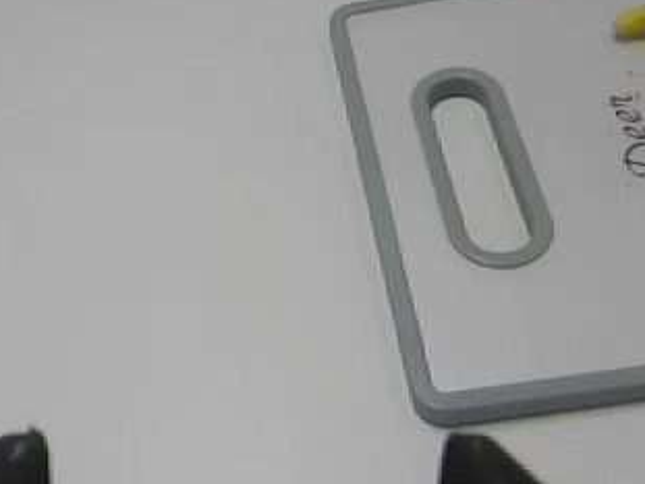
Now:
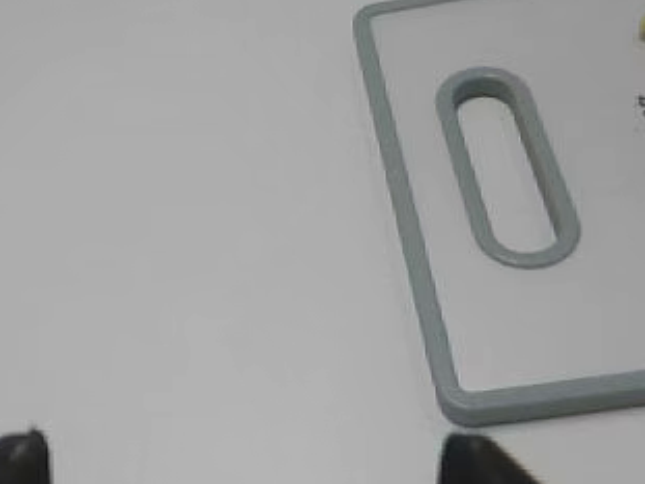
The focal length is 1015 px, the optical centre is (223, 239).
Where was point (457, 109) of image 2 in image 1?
[432, 109]
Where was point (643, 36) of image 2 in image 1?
[617, 36]
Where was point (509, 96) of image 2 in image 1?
[483, 96]
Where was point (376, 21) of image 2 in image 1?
[351, 21]
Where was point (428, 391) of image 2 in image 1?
[402, 392]
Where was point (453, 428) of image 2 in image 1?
[432, 429]
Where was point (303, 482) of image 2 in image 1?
[278, 483]
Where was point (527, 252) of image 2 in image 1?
[501, 252]
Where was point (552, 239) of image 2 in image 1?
[526, 239]
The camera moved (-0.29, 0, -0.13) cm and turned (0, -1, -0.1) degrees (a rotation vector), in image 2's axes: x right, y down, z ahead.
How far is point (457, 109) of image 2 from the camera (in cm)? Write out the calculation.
Same point in image 1: (432, 109)
Lens distortion: small
Corrected for the turn = (432, 109) rotated by (0, 1, 0.1) degrees = (451, 109)
Shift in x = 451 - 457 = -6 px, too small to triangulate
Estimated depth ≈ 45.0 cm
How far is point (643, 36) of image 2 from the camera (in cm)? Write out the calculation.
Same point in image 1: (617, 36)
Lens distortion: small
Corrected for the turn = (617, 36) rotated by (0, 1, 0.1) degrees = (638, 35)
Shift in x = 638 - 643 = -5 px, too small to triangulate
Estimated depth ≈ 45.2 cm
